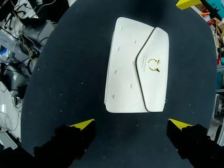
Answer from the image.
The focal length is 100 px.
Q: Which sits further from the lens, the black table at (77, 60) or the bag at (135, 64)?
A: the black table
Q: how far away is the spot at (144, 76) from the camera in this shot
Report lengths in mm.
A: 189 mm
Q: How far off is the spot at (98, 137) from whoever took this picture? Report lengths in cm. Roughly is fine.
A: 22 cm
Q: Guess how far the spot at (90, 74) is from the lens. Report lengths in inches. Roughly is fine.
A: 9 in
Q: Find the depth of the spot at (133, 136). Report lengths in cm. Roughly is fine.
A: 23 cm
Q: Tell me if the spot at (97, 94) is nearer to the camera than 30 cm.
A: yes
